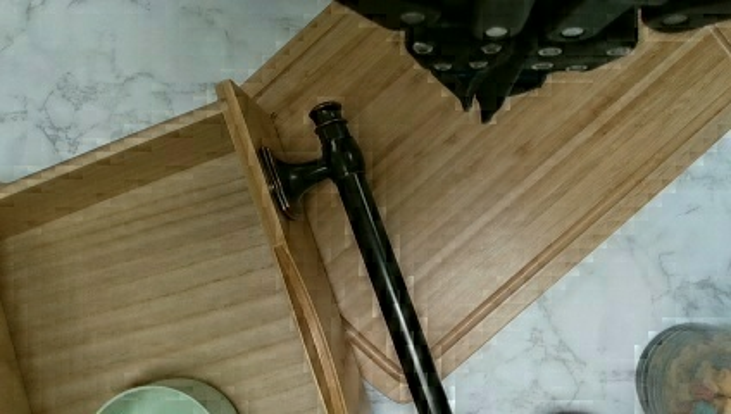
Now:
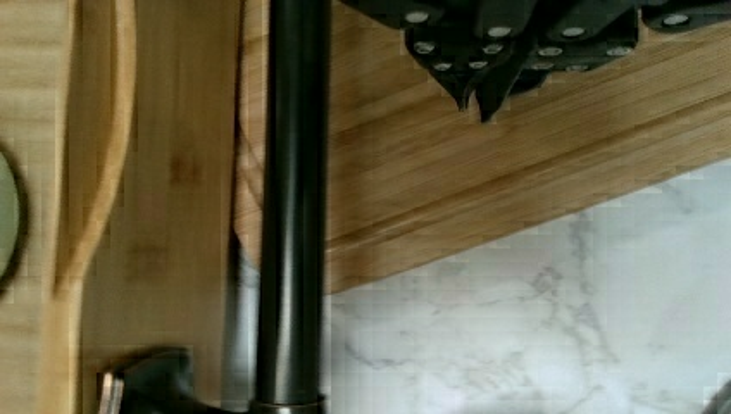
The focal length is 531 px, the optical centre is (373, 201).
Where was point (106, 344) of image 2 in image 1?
out of view
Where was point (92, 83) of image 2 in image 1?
[310, 349]
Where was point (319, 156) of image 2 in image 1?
[419, 336]
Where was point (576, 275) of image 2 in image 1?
[549, 327]
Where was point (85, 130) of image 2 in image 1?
[317, 373]
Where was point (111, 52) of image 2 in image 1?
[307, 328]
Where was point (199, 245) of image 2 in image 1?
[358, 396]
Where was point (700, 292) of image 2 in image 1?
[612, 313]
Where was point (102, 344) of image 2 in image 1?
out of view
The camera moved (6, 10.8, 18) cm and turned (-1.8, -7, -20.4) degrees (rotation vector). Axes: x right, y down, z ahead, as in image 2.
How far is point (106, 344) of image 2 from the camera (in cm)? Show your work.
Same point in image 1: out of view, so can't triangulate
Estimated depth ~ 16.0 cm
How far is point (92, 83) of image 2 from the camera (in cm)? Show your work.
Same point in image 1: (310, 349)
Lens distortion: small
Corrected for the turn = (310, 349) rotated by (1.8, 7, 20.4) degrees = (330, 311)
Parallax in x = 330 - 92 = 238 px
Pixels from centre = 330 - 373 = -43 px
Depth = (focal length * move right - pixels from centre * move ahead) / parallax = (531 * 6 - (-43) * 18) / 238 = (3186 - (-774)) / 238 = 3960 / 238 = 16.6 cm
